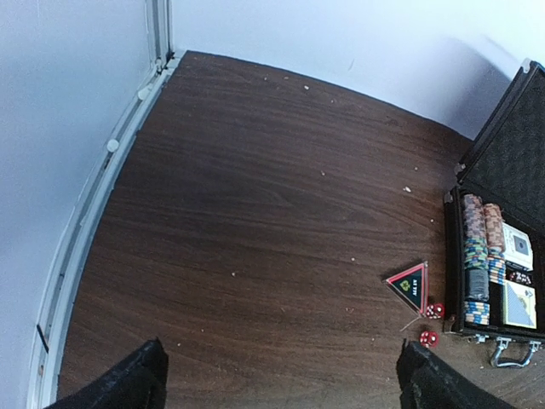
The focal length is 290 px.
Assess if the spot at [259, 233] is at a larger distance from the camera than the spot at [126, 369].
yes
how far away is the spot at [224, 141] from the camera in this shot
33.6 cm or so.
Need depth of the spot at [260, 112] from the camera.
Its depth is about 37.0 cm.
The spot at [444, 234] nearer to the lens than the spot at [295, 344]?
no
